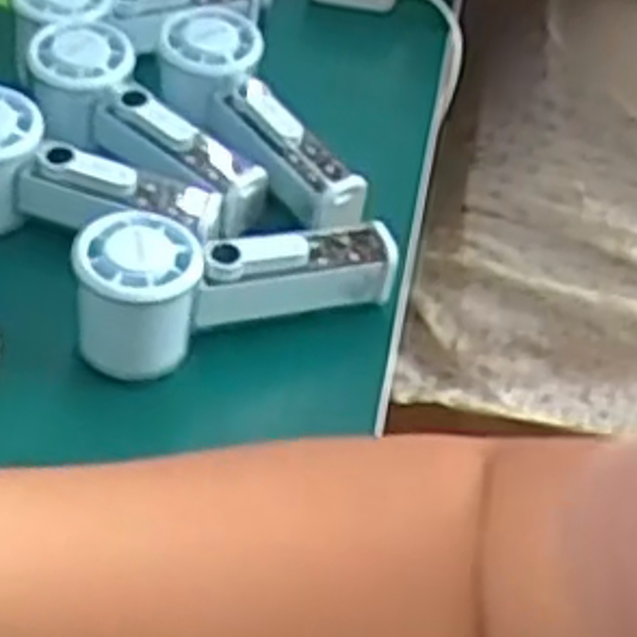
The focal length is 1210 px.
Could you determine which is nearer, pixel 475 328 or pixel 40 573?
pixel 40 573

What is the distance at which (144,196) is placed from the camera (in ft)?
1.923

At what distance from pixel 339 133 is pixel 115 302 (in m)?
0.322

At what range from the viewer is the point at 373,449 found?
371 mm

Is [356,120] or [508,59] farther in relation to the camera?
[508,59]

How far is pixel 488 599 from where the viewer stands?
1.116 ft

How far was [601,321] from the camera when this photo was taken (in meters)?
0.931

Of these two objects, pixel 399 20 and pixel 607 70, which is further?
pixel 607 70

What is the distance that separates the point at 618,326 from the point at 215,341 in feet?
1.395

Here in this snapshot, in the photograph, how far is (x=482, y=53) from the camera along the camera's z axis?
100.1 cm

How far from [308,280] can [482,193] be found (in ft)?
1.287

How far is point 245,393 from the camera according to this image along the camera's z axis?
2.135 ft

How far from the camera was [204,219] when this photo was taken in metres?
0.587

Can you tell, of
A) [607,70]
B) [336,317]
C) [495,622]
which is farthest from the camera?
[607,70]

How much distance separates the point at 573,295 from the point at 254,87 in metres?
0.385

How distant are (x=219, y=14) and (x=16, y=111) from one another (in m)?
0.143

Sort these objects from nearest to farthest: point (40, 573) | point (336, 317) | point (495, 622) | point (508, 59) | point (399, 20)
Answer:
point (40, 573) → point (495, 622) → point (336, 317) → point (399, 20) → point (508, 59)

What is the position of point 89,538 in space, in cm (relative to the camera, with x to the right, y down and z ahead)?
(-5.7, 5.5, 30.3)

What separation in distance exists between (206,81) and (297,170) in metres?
0.071

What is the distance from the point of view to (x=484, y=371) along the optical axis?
3.121 ft

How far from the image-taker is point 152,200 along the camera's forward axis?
0.587m

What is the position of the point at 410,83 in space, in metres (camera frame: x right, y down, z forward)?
(0.060, -0.153, 0.792)

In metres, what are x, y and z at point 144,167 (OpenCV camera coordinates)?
(-0.088, -0.076, 0.604)
